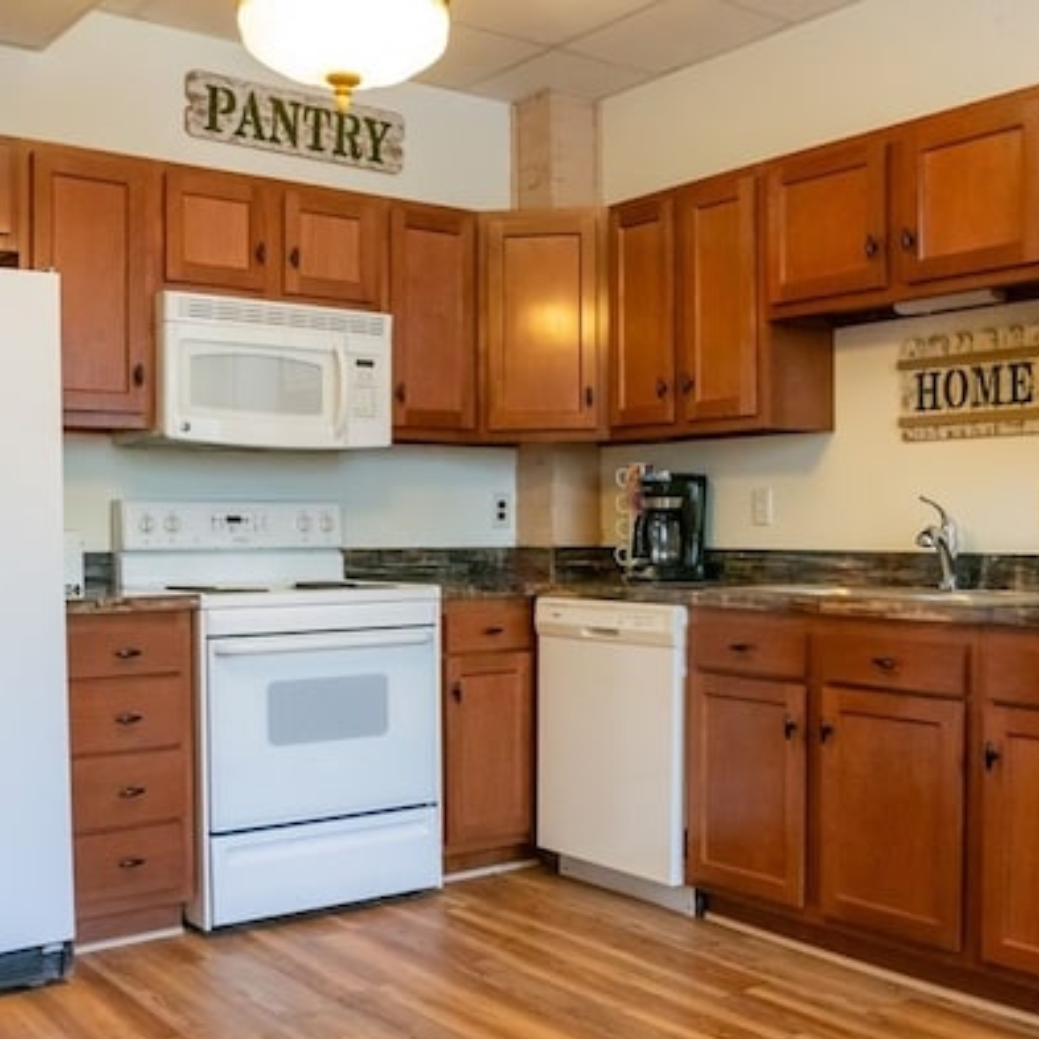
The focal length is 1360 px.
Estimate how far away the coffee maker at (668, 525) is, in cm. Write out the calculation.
Endpoints: (667, 471), (667, 580)
Actual size ≈ 33.9 cm
Size in the image = 580 − 471 = 109 px
Depth = focal length × actual size ÷ size in the image = 1360 × 33.9 ÷ 109 = 423.0 cm
